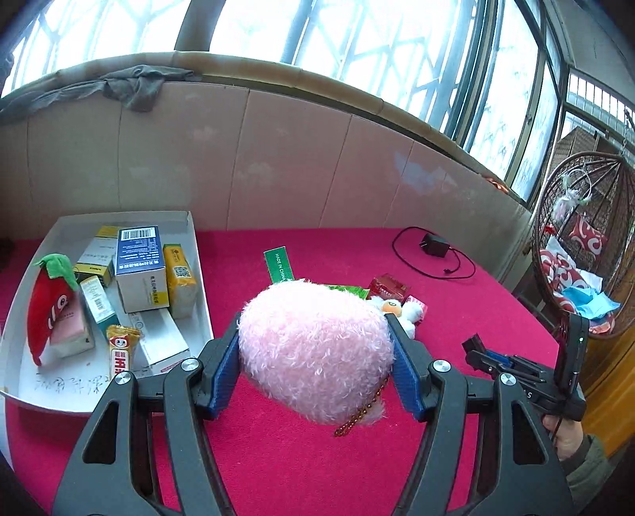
Q: The yellow packet located at column 179, row 278 vs the blue-and-white box located at column 138, row 265: how much deeper into the scene is the first?
A: about 1.7 inches
Q: How far from the surface at column 358, row 104 is the blue-and-white box located at column 138, row 265?
A: about 19.1 inches
Q: I'm trying to tell which is farther from the camera, the fluffy pink plush toy located at column 313, row 349 or the surface at column 493, row 185.
A: the surface at column 493, row 185
Q: Tell me how far it is between the fluffy pink plush toy located at column 313, row 349 and the yellow packet located at column 179, row 278.
A: about 7.6 inches
Q: Is distance camera to the surface at column 371, row 393 smaller than 7.5 inches?
A: yes
